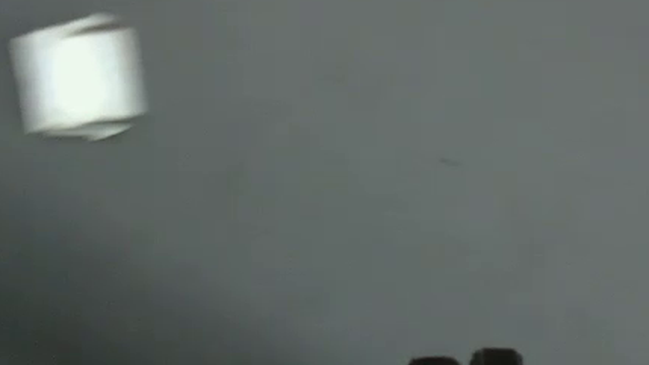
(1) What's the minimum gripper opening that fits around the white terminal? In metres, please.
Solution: A grasp on the white terminal requires a jaw opening of about 0.032 m.
